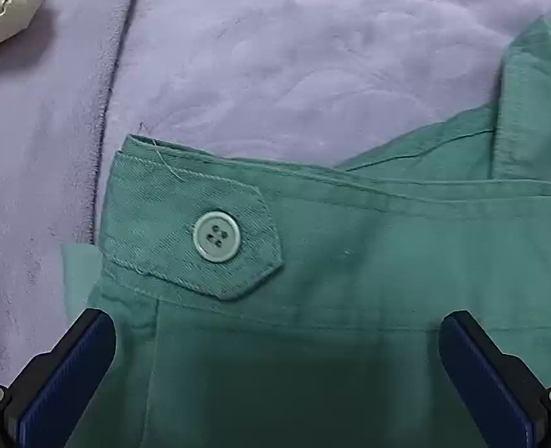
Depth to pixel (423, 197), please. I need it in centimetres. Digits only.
13.3
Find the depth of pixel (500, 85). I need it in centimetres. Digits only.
16.1
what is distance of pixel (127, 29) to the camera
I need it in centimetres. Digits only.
19.4
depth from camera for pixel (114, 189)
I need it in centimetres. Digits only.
12.4
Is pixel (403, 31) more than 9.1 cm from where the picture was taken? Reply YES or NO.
YES
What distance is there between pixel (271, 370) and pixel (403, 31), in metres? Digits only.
0.166
